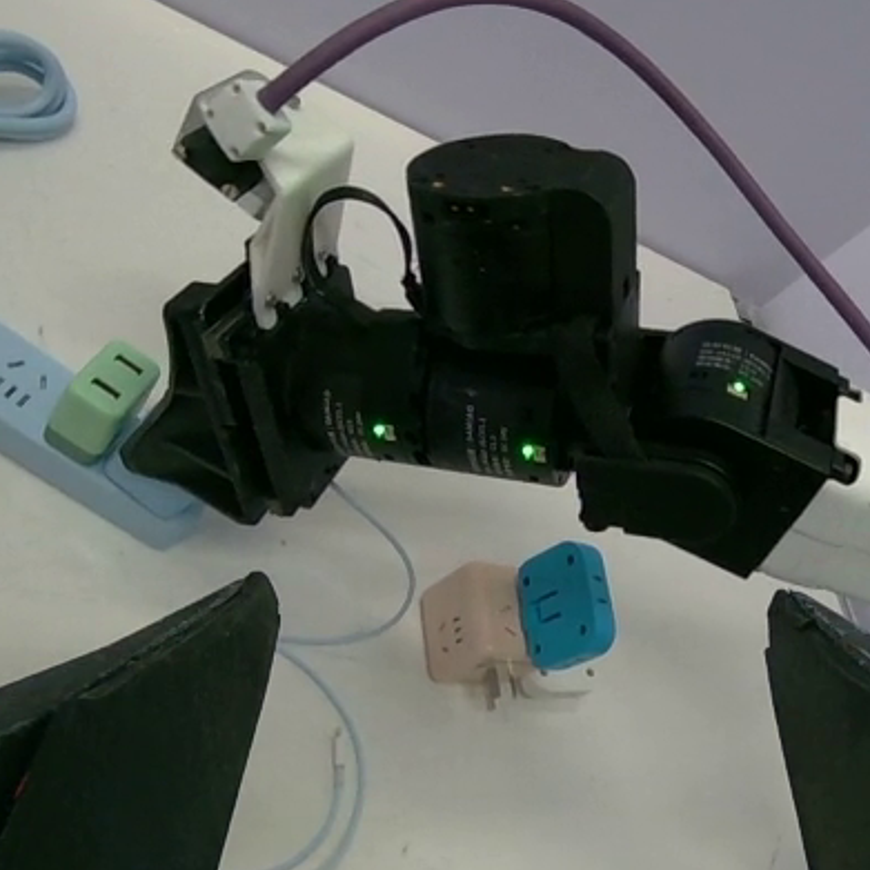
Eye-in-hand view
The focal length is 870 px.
**If this image were rotated 180 degrees, on which side of the green plug would the blue block at <566, 601> be, left or right?**
Left

**If you're looking at the green plug in the image and want to look at the blue block at <566, 601> next, which way do you shift your gaze, right or left?**
Right

**Picture a shutter sliding up over the image from the bottom. Which gets covered first: the blue block at <566, 601> or the green plug?**
The blue block

